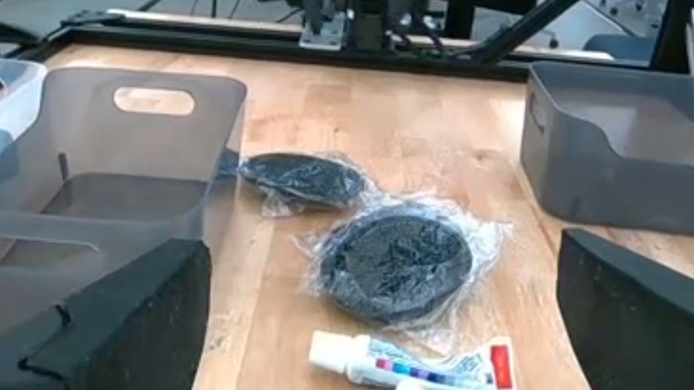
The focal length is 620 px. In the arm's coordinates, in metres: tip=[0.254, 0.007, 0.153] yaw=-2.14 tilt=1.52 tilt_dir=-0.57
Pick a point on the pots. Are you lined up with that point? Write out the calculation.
Pots: at (399, 260)
Spot straight below the gripper: below the picture
Gap right in the picture ≈ 0.042 m
Gap up in the picture ≈ 0.220 m
Picture right, in the arm's axes = (cos(yaw), sin(yaw)) = (cos(-2.14), sin(-2.14)) = (-0.539, -0.842)
Picture up, in the arm's axes = (-sin(yaw), cos(yaw)) = (0.842, -0.539)
Move = gap right · picture right + gap up · picture up = 0.042 · (-0.539, -0.842) + 0.220 · (0.842, -0.539) = (0.163, -0.154) m
Target = tip + move = (0.254, 0.007) + (0.163, -0.154) = (0.417, -0.147) m
Length of the move = √(0.163² + (-0.154)²) = 0.224 m
Lined up (within 0.02 m)? 0.224 ≥ 0.02, so no
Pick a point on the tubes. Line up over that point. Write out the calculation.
Tubes: at (406, 360)
Spot straight below the gripper: below the picture
Gap right in the picture ≈ 0.037 m
Gap up in the picture ≈ 0.140 m
Picture right, in the arm's axes = (cos(yaw), sin(yaw)) = (cos(-2.14), sin(-2.14)) = (-0.539, -0.842)
Picture up, in the arm's axes = (-sin(yaw), cos(yaw)) = (0.842, -0.539)
Move = gap right · picture right + gap up · picture up = 0.037 · (-0.539, -0.842) + 0.140 · (0.842, -0.539) = (0.098, -0.107) m
Target = tip + move = (0.254, 0.007) + (0.098, -0.107) = (0.352, -0.100) m
Length of the move = √(0.098² + (-0.107)²) = 0.145 m
Lined up before the move (within 0.02 m)? 0.145 ≥ 0.02, so no
